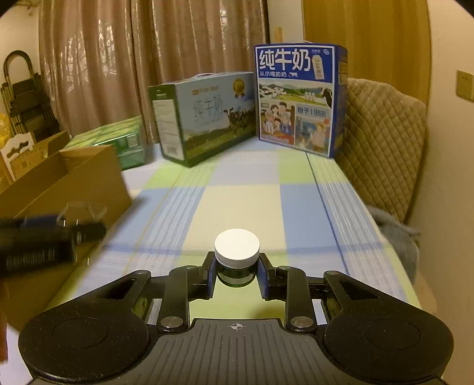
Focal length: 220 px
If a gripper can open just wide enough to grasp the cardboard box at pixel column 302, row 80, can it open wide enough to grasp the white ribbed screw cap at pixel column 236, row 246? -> yes
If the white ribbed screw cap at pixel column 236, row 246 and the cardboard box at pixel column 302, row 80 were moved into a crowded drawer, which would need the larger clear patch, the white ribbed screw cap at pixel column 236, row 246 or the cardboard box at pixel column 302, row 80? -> the cardboard box
